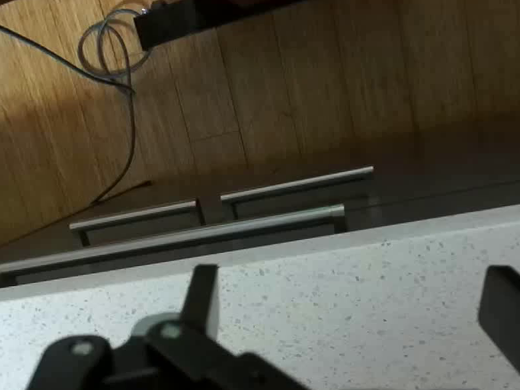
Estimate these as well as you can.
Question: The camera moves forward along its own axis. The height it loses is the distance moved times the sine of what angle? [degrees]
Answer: 73

